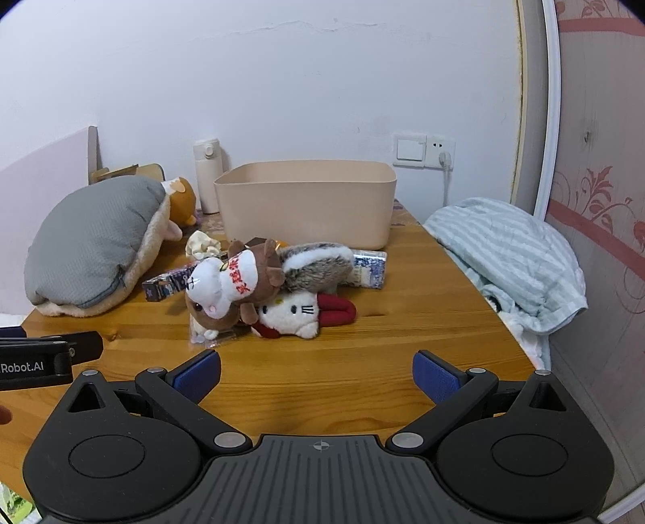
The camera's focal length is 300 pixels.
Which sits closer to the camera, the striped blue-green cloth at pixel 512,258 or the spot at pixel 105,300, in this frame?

the spot at pixel 105,300

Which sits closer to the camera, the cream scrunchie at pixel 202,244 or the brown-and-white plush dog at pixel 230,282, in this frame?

the brown-and-white plush dog

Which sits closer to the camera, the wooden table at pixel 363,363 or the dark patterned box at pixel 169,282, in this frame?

the wooden table

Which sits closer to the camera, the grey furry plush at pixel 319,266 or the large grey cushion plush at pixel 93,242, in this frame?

the grey furry plush

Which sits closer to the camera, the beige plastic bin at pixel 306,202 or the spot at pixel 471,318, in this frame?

the spot at pixel 471,318

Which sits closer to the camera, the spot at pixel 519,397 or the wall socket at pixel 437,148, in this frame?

the spot at pixel 519,397

